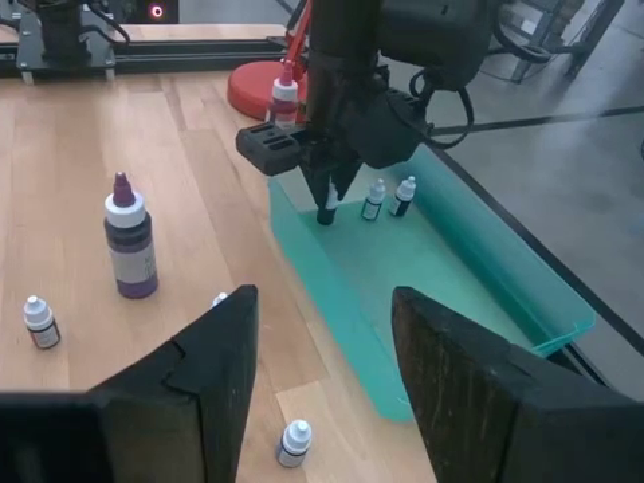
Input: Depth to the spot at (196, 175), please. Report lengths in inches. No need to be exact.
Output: 19
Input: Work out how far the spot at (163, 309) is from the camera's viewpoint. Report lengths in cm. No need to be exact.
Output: 36
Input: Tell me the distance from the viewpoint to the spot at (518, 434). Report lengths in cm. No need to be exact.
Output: 6
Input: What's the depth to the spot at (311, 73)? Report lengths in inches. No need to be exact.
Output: 14
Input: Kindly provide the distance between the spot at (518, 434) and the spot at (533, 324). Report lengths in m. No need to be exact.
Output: 0.39
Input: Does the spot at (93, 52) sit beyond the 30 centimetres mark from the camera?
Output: Yes
